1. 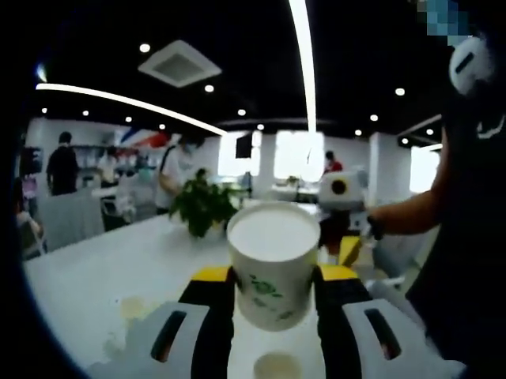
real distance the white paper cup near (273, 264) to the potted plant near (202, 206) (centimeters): 65.9
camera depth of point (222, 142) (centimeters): 585.9
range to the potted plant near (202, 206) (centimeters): 66.8
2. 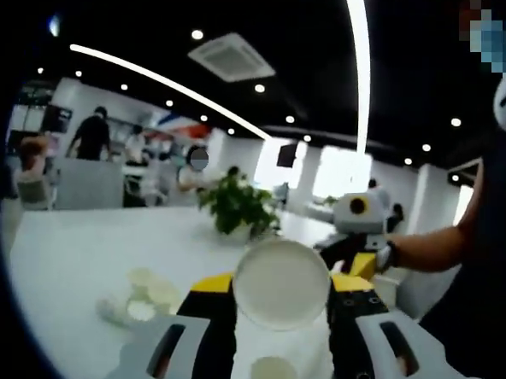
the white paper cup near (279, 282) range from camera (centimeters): 9.1
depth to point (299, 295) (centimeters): 8.3
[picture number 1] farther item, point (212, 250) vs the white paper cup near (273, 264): point (212, 250)
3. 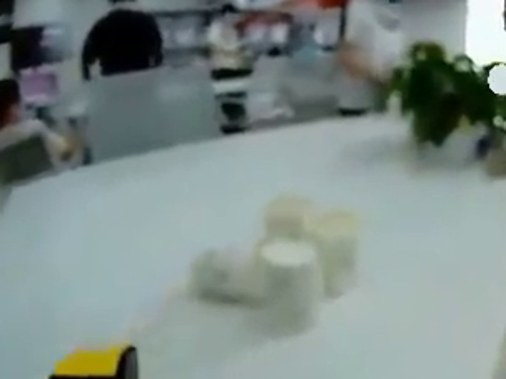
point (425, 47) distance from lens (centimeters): 79.2
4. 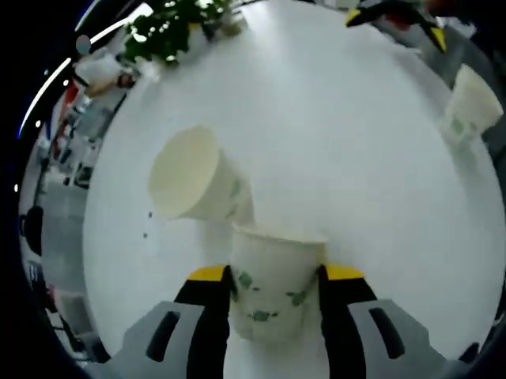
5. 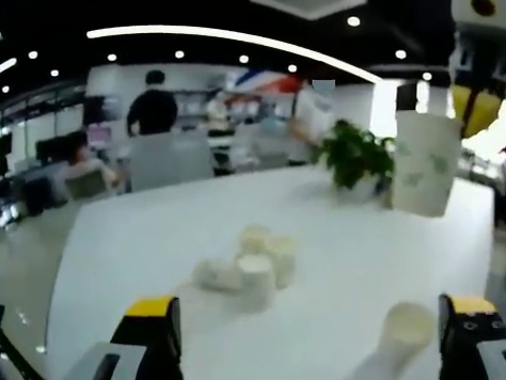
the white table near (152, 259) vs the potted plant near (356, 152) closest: white table
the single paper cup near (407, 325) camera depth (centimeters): 18.1
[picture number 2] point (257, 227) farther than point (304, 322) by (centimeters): 79.7
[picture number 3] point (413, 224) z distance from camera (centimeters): 53.1
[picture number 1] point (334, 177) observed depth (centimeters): 24.9
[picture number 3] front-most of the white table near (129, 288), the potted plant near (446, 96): white table
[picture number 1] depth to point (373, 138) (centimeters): 415.8
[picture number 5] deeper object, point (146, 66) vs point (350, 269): point (146, 66)
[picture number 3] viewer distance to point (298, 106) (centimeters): 248.7
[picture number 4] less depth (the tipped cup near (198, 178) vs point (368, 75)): tipped cup near (198, 178)
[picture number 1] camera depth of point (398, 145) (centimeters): 363.6
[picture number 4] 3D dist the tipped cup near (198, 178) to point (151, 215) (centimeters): 18.1
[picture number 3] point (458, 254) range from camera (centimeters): 43.2
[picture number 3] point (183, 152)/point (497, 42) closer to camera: point (183, 152)
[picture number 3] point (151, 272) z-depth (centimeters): 47.0
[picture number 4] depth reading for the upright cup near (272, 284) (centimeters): 8.6
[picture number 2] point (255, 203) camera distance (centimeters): 82.1
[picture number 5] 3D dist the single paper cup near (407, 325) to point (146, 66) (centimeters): 528.8
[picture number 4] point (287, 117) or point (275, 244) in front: point (275, 244)
